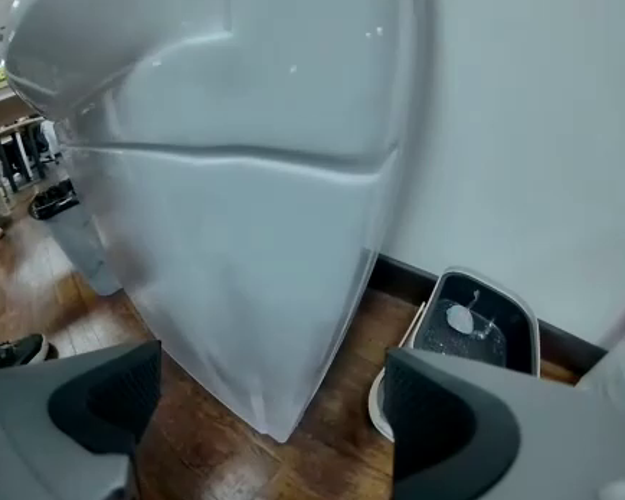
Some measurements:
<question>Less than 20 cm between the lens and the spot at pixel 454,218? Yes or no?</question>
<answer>no</answer>
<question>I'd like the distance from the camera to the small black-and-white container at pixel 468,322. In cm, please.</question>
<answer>30.3</answer>
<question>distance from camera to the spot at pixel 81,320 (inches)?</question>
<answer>13.1</answer>
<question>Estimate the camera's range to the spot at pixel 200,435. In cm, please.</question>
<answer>24.4</answer>
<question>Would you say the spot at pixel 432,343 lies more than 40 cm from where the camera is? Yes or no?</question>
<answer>no</answer>
